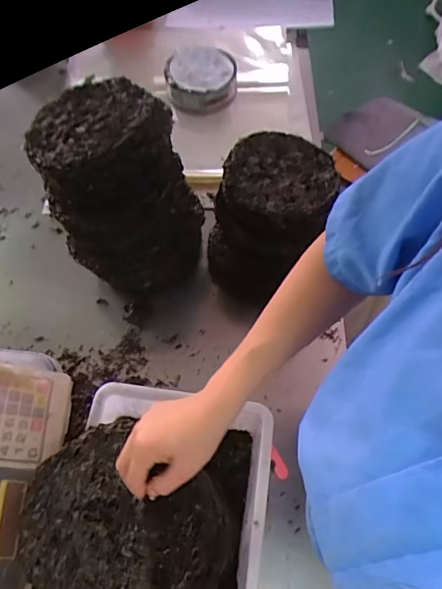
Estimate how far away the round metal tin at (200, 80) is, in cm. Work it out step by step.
Opposite edges: (165, 80), (237, 80)
True size ≈ 17.2 cm
Apparent size = 237 - 165 = 72 px
Focal length ≈ 470 px
Distance = focal length × true size / apparent size = 470 × 17.2 / 72 = 112.3 cm
